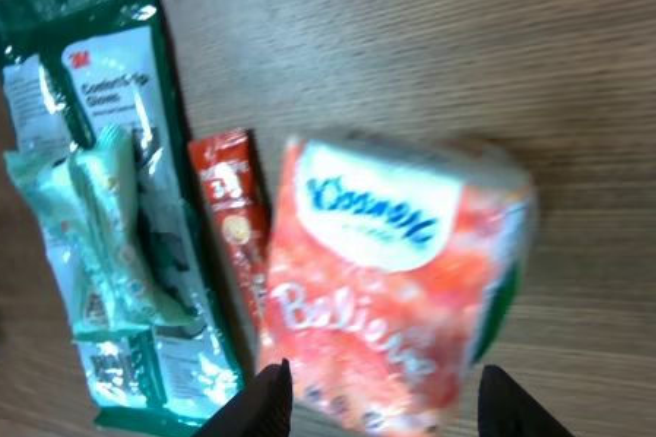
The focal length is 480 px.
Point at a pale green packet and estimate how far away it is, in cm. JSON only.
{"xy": [78, 187], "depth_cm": 24.6}
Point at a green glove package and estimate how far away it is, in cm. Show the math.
Pixel: (75, 24)
Edge pixels: (40, 219), (189, 187)
Apparent size = √((189 − 40)² + (219 − 187)²) = 152 px
Real size ≈ 8.6 cm
Depth = focal length × real size ÷ apparent size = 480 × 8.6 ÷ 152 = 27.2 cm
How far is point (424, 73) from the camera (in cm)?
20.1
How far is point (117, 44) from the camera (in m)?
0.247
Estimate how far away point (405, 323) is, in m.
0.108
